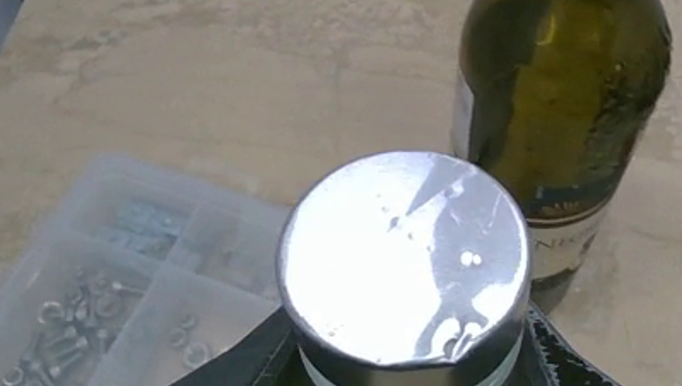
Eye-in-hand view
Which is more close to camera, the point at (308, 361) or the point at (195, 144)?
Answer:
The point at (308, 361)
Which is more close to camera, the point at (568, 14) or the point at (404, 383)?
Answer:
The point at (404, 383)
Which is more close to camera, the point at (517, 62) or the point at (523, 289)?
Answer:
The point at (523, 289)
